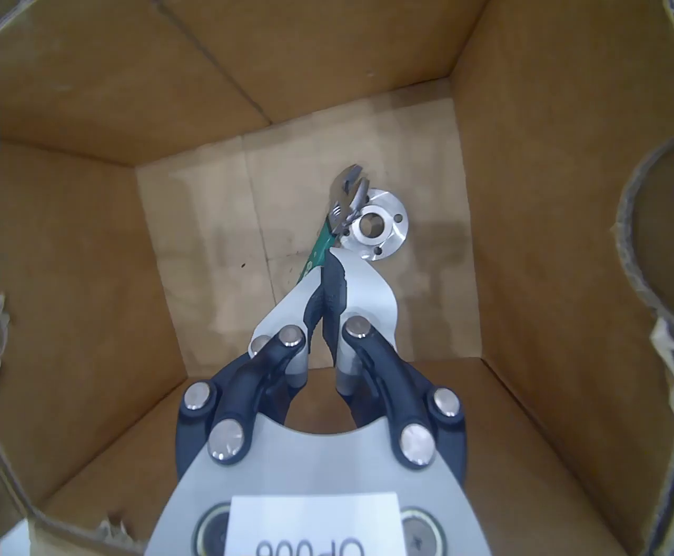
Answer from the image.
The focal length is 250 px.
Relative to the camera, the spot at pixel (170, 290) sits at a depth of 25 centimeters.
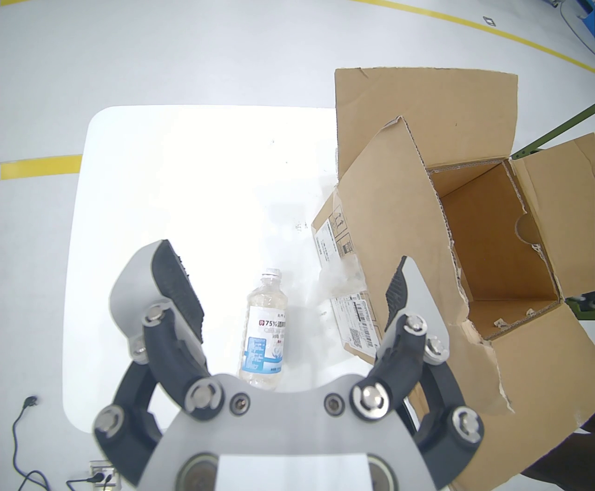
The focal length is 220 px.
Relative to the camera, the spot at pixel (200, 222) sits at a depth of 40 centimeters.
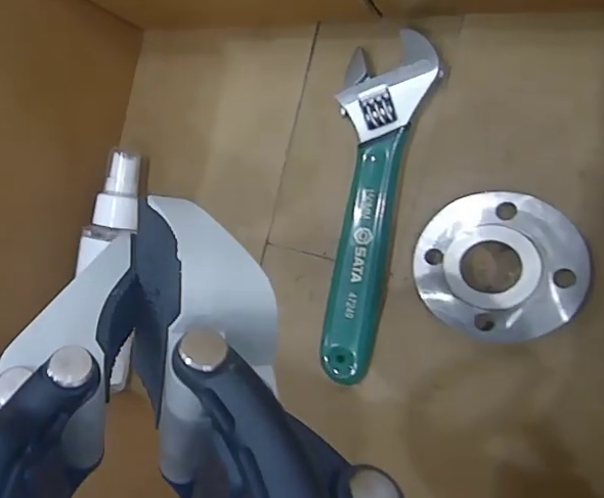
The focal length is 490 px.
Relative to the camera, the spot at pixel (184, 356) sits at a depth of 8 centimeters.
